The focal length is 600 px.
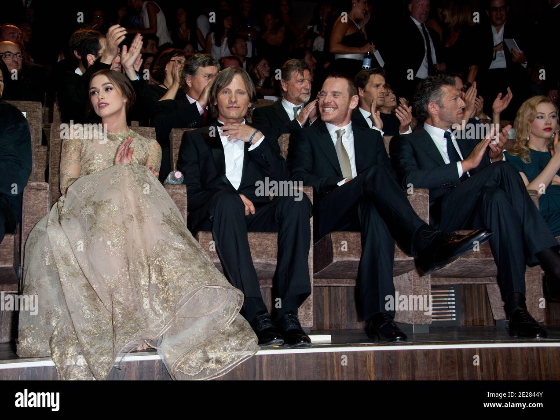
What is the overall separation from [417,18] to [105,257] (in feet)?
10.7

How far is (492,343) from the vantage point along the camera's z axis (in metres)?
1.94

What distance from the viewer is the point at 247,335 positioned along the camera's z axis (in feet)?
5.80

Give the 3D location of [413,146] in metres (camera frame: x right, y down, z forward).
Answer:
(0.59, -0.28, 2.69)

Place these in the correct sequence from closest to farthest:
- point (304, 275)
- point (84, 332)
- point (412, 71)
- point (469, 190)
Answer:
point (84, 332), point (304, 275), point (469, 190), point (412, 71)

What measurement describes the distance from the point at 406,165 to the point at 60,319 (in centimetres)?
154

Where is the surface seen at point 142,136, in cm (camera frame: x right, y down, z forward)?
(-59, -32, 259)

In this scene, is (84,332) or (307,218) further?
(307,218)

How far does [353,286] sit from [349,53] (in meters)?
2.16

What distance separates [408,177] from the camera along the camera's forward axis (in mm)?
2517

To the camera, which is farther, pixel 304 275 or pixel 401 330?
pixel 401 330

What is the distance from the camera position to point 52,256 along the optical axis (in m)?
1.91

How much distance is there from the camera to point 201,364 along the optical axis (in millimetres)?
1707

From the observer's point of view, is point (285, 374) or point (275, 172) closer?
point (285, 374)

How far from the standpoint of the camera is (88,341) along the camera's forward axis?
1.68 metres

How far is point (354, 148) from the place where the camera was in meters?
2.64

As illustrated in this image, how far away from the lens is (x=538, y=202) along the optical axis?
250cm

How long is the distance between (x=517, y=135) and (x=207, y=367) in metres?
2.04

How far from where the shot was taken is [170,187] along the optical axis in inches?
85.5

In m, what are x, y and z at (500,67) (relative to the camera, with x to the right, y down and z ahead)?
(1.62, -1.05, 4.41)

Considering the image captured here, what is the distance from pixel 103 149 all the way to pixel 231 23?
328 centimetres

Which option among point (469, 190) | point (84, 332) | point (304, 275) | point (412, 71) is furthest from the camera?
point (412, 71)

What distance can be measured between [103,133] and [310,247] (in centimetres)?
93
